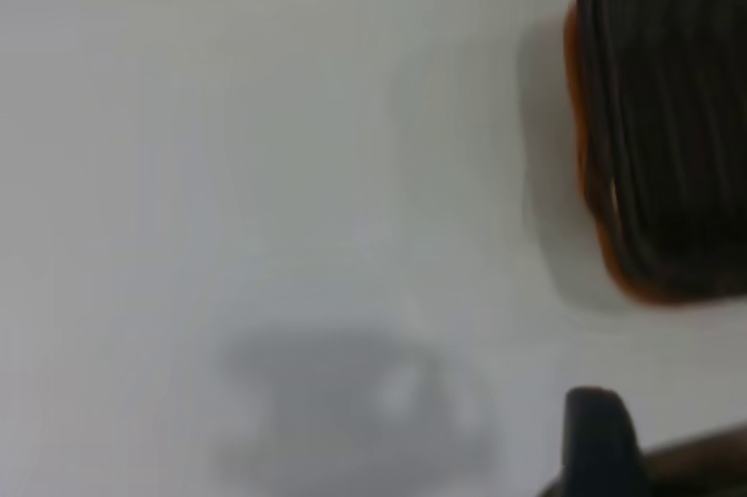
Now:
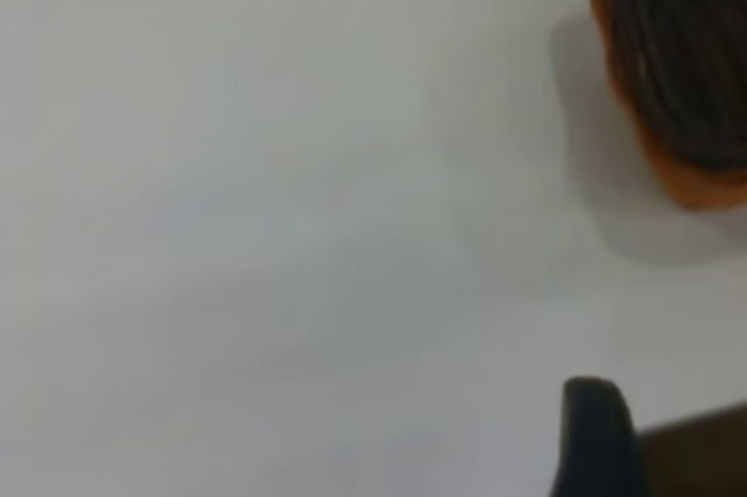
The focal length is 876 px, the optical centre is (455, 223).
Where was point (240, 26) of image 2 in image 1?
[177, 20]
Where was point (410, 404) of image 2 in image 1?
[362, 452]
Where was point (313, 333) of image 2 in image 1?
[270, 381]
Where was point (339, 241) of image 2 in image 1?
[293, 284]
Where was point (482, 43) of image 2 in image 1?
[440, 54]
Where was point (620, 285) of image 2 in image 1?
[560, 337]
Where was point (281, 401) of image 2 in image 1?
[242, 449]
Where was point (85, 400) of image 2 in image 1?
[54, 447]
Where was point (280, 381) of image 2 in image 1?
[240, 430]
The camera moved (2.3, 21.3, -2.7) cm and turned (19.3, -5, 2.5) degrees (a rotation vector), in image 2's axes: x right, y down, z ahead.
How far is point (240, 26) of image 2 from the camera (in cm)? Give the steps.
In image 1: (177, 20)
Lens distortion: small
Corrected for the turn = (177, 20) rotated by (-19.3, 5, -2.5) degrees = (262, 330)
Shift in y = 330 - 26 = 304 px
Pixels from centre = 330 - 223 = 107 px
Depth = (focal length * move down - pixels from centre * move ahead) / shift = (876 * 21.3 - 107 * (-2.7)) / 304 = (18658.8 - (-288.9)) / 304 = 18947.7 / 304 = 62.3 cm
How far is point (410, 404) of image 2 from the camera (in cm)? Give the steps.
In image 1: (362, 452)
Lens distortion: small
Corrected for the turn = (362, 452) rotated by (-19.3, 5, -2.5) degrees = (449, 813)
Shift in y = 813 - 404 = 409 px
Pixels from centre = 813 - 223 = 590 px
Depth = (focal length * move down - pixels from centre * move ahead) / shift = (876 * 21.3 - 590 * (-2.7)) / 409 = (18658.8 - (-1593)) / 409 = 20251.8 / 409 = 49.5 cm
